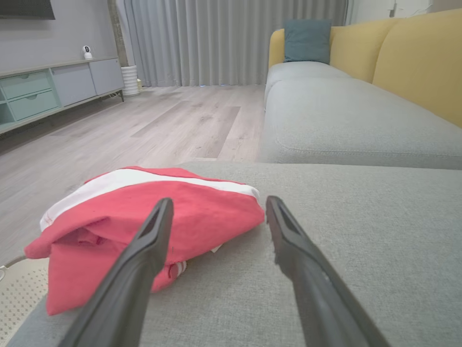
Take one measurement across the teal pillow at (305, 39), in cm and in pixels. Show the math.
Real size ≈ 43.1 cm
Edges: (284, 39), (329, 41)
Size in pixels = √((329 - 284)² + (41 - 39)²) = 45 px
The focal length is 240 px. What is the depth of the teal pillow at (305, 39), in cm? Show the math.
Depth = focal length × real size / size in pixels = 240 × 43.1 / 45 = 229.9 cm
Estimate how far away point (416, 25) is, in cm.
99.3
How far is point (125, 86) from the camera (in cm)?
299.3
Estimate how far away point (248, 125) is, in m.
1.815
